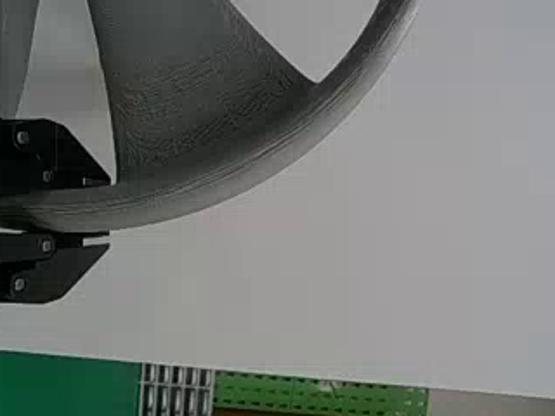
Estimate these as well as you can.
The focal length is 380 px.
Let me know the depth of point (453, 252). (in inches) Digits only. 15.5
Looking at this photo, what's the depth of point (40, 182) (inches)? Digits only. 4.6
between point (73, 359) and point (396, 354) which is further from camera point (73, 359)
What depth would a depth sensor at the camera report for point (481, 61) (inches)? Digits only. 15.1
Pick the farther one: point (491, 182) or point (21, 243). point (491, 182)
